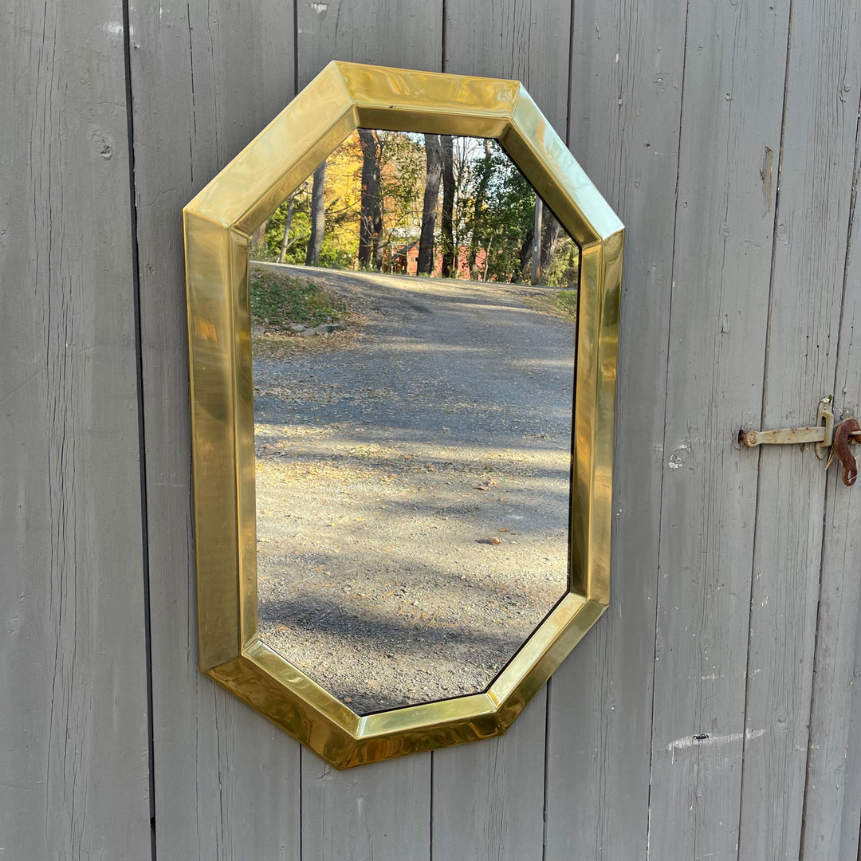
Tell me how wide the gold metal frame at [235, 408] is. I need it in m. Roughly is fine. approximately 0.5 m
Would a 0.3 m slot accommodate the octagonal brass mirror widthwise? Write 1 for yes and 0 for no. 0
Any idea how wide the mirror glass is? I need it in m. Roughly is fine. approximately 0.4 m
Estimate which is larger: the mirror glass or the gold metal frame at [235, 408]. the gold metal frame
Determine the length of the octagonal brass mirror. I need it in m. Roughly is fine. approximately 0.9 m
